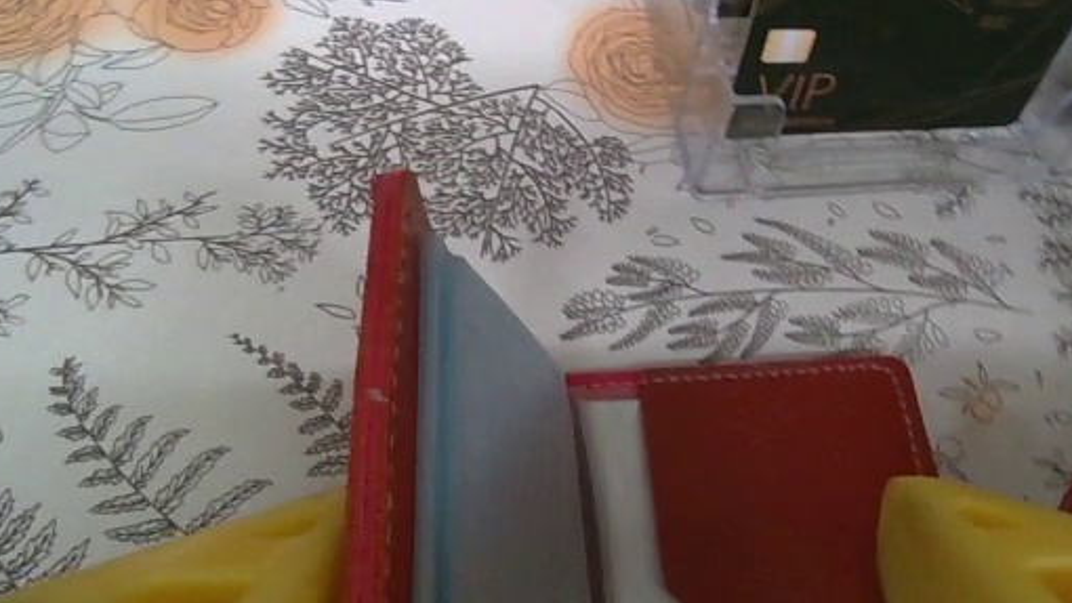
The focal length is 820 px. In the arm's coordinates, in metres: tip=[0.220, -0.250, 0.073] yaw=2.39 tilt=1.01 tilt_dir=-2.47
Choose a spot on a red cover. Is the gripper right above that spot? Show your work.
Red cover: pixel (379, 530)
Where the gripper would land: (580, 569)
Offset right in the picture ≈ -0.028 m
Offset up in the picture ≈ -0.005 m (as if seen from straight overhead; perspective puts the point's pixel above the landing spot)
Picture right, in the arm's axes = (cos(yaw), sin(yaw)) = (cos(2.39), sin(2.39)) = (-0.731, 0.683)
Picture up, in the arm's axes = (-sin(yaw), cos(yaw)) = (-0.683, -0.731)
Move = offset right · picture right + offset up · picture up = -0.028 · (-0.731, 0.683) + (-0.005) · (-0.683, -0.731) = (0.024, -0.015) m
Target = tip + move = (0.220, -0.250) + (0.024, -0.015) = (0.244, -0.265) m
Distance to move = √(0.024² + (-0.015)²) = 0.028 m
Lined up (within 0.02 m)? 0.028 ≥ 0.02, so no
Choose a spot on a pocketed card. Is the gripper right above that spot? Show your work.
Pocketed card: pixel (906, 28)
Where the gripper would land: (580, 569)
Offset right in the picture ≈ 0.069 m
Offset up in the picture ≈ 0.114 m
Picture right, in the arm's axes = (cos(yaw), sin(yaw)) = (cos(2.39), sin(2.39)) = (-0.731, 0.683)
Picture up, in the arm's axes = (-sin(yaw), cos(yaw)) = (-0.683, -0.731)
Move = offset right · picture right + offset up · picture up = 0.069 · (-0.731, 0.683) + 0.114 · (-0.683, -0.731) = (-0.128, -0.036) m
Target = tip + move = (0.220, -0.250) + (-0.128, -0.036) = (0.092, -0.286) m
Distance to move = √((-0.128)² + (-0.036)²) = 0.133 m
Lined up (within 0.02 m)? 0.133 ≥ 0.02, so no
